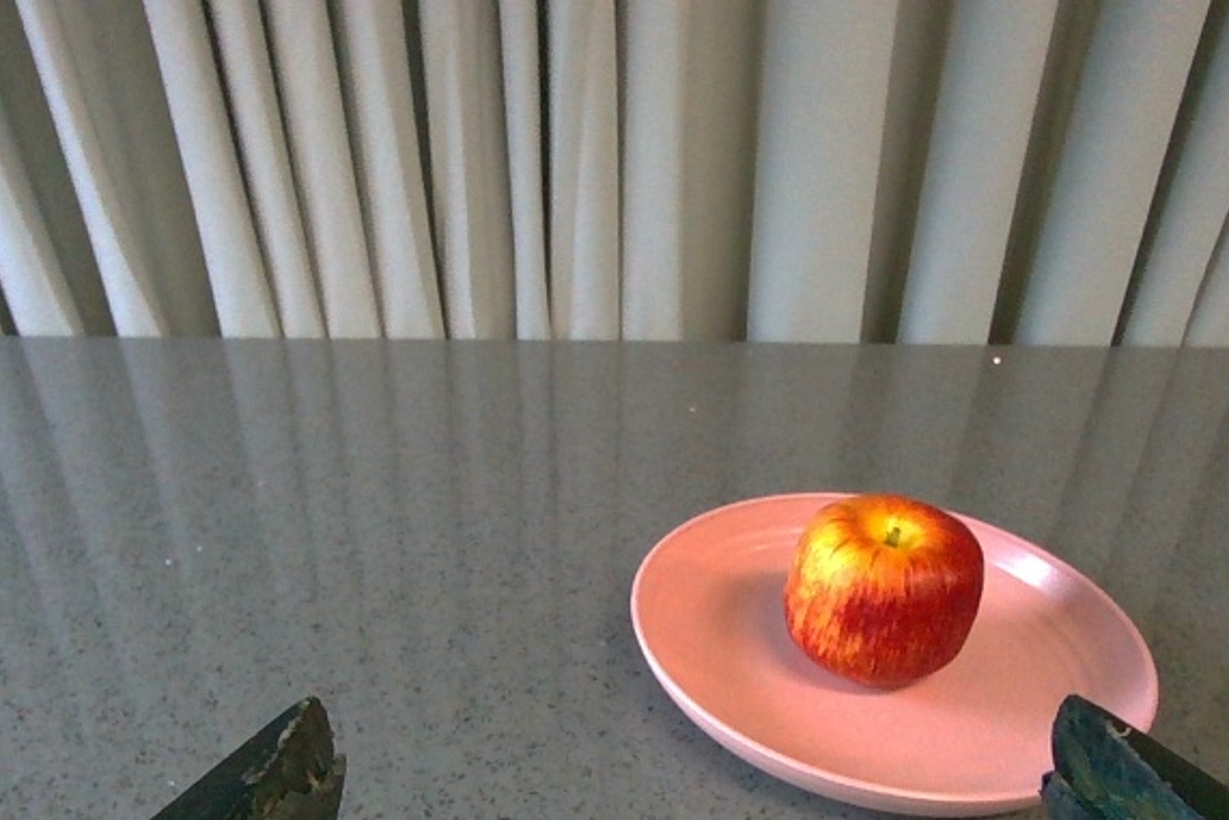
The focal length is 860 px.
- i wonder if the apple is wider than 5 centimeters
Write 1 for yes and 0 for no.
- 1
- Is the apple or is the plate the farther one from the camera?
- The plate.
